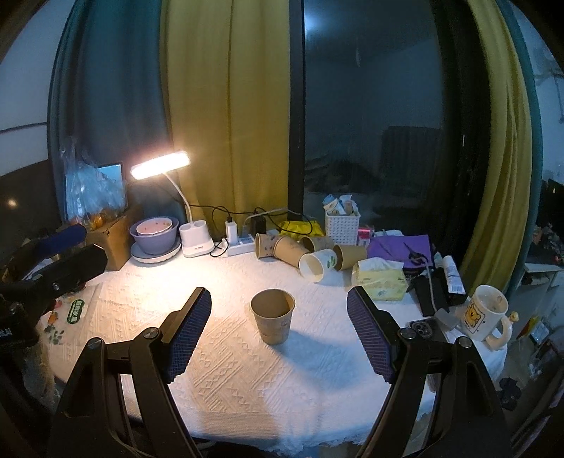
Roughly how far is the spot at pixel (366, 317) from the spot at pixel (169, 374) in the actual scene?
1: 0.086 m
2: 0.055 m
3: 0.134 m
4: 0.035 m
1
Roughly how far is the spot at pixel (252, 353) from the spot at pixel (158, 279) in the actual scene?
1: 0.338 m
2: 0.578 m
1
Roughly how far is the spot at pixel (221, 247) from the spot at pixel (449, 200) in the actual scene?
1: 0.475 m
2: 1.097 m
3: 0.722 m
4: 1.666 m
2
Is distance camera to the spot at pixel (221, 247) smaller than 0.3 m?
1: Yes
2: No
2
